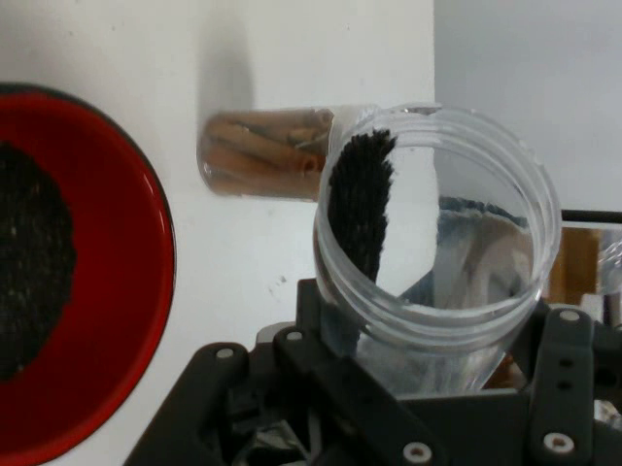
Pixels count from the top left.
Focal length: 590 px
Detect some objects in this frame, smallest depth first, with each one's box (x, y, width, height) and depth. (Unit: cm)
- red bowl: [0, 84, 175, 382], 29.7 cm
- cinnamon stick: [216, 109, 117, 21], 36.1 cm
- cinnamon stick: [208, 174, 112, 26], 36.9 cm
- cinnamon stick jar: [198, 106, 181, 95], 37.0 cm

